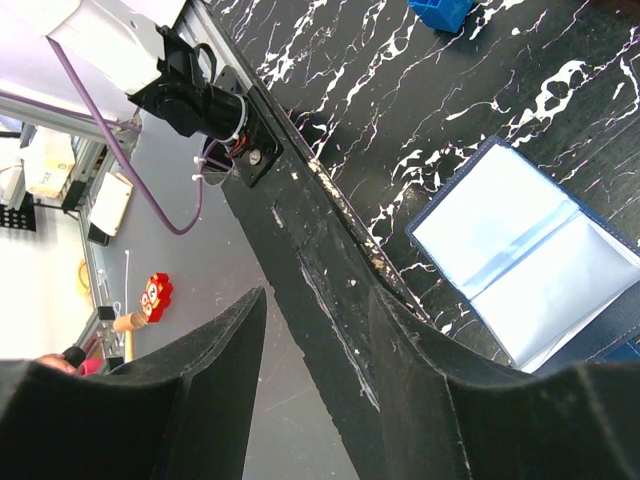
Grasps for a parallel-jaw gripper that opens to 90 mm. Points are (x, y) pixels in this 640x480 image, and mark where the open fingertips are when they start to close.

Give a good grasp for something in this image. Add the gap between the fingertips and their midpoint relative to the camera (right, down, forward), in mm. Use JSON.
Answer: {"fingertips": [[158, 325], [159, 271]], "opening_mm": 85, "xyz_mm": [-255, 85, 616]}

